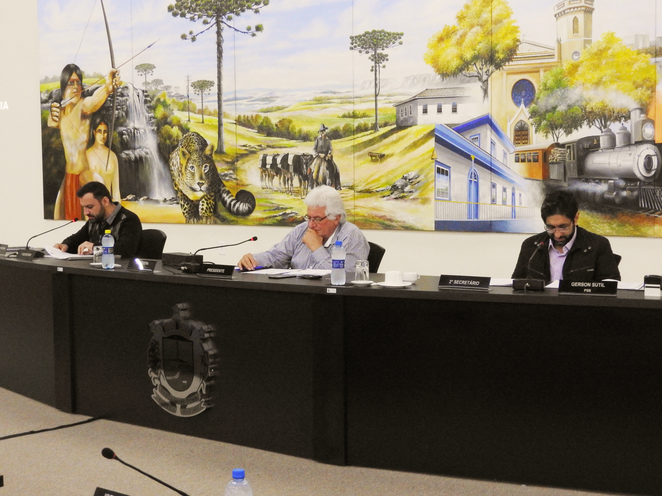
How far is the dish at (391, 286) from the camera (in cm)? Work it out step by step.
Opposite edges: (373, 284), (412, 284)
Real size ≈ 17.6 cm
Size in the image = 412 - 373 = 39 px
Focal length ≈ 1140 px
Depth = focal length · real size / size in the image = 1140 · 17.6 / 39 = 514.5 cm
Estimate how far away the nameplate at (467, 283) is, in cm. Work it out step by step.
Opposite edges: (438, 281), (489, 284)
Real size ≈ 22.7 cm
Size in the image = √((489 - 438)² + (284 - 281)²) = 51 px
Depth = focal length · real size / size in the image = 1140 · 22.7 / 51 = 507.4 cm
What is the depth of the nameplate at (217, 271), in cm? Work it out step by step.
Opposite edges: (198, 269), (233, 272)
Real size ≈ 17.5 cm
Size in the image = √((233 - 198)² + (272 - 269)²) = 35 px
Depth = focal length · real size / size in the image = 1140 · 17.5 / 35 = 570.0 cm
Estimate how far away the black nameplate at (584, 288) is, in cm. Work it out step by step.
Opposite edges: (558, 287), (617, 289)
Real size ≈ 24.9 cm
Size in the image = √((617 - 558)² + (289 - 287)²) = 59 px
Depth = focal length · real size / size in the image = 1140 · 24.9 / 59 = 481.1 cm
